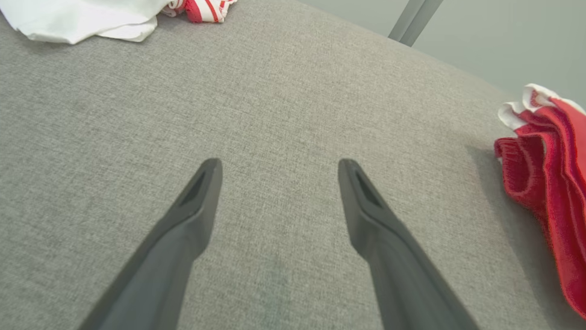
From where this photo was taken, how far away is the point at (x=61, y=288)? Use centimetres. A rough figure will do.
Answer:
11cm or so.
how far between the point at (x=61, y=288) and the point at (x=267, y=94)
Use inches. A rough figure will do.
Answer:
6in
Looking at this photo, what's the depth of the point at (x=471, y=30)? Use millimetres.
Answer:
Depth: 691mm.
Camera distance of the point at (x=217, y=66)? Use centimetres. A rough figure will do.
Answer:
21cm from the camera.
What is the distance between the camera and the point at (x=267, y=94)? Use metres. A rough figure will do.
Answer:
Roughly 0.21m.
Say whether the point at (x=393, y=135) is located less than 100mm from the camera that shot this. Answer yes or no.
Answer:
No.
